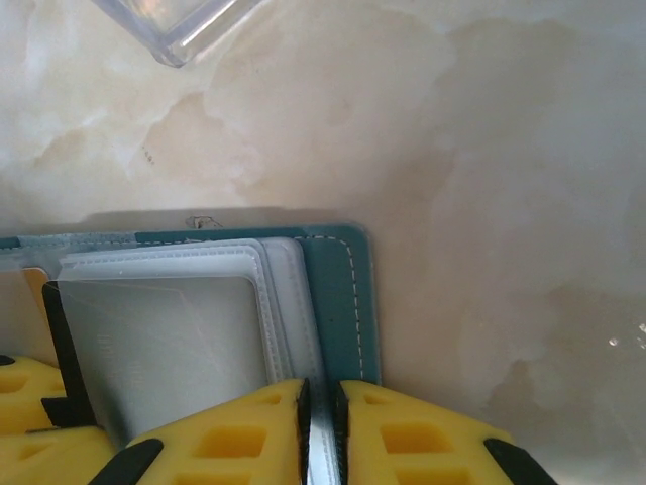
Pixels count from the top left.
Query: Report the depth value at the spot at pixel (512, 309). [cm]
Result: 7.8
Query: Measure the spot at pixel (380, 350) to the spot at pixel (204, 27), straight line. [cm]
Result: 7.8
Query: Please give distance of the spot at pixel (23, 208) from the spot at pixel (561, 106). [cm]
Result: 13.6
